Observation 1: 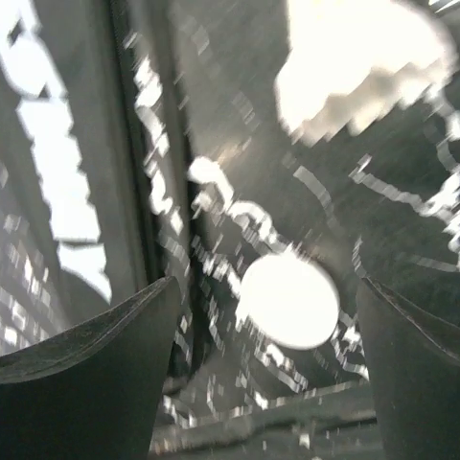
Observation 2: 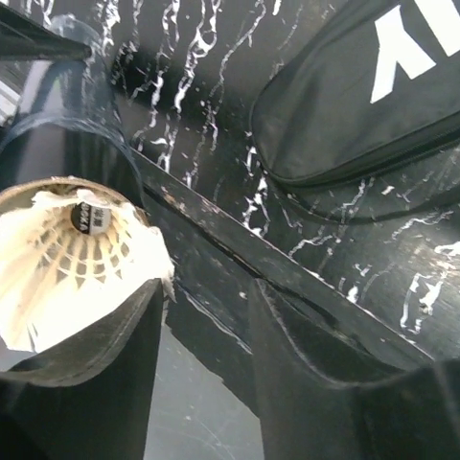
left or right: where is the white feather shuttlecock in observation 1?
Right.
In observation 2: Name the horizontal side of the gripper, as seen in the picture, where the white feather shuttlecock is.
Left.
